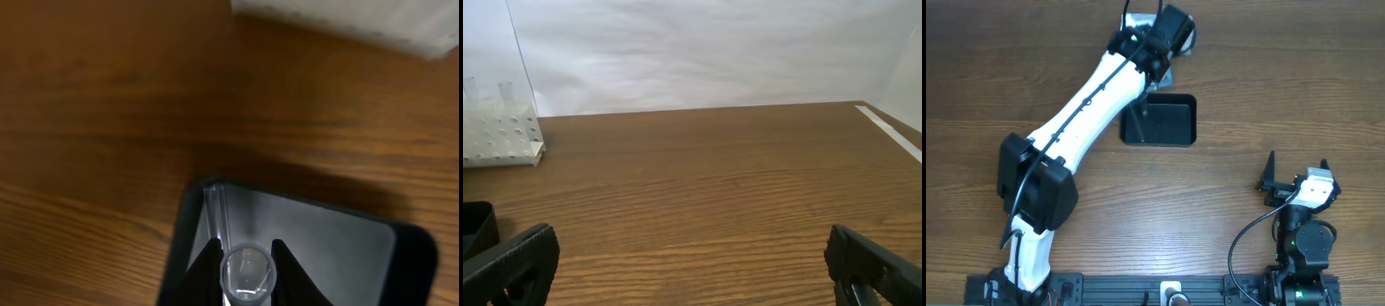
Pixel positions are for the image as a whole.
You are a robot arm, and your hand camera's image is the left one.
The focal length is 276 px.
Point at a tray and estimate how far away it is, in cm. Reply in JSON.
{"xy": [413, 254], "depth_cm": 21.0}
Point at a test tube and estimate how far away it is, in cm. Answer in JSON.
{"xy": [247, 272], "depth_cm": 8.6}
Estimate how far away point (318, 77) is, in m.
0.24
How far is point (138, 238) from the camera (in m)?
0.24
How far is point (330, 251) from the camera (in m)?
0.23
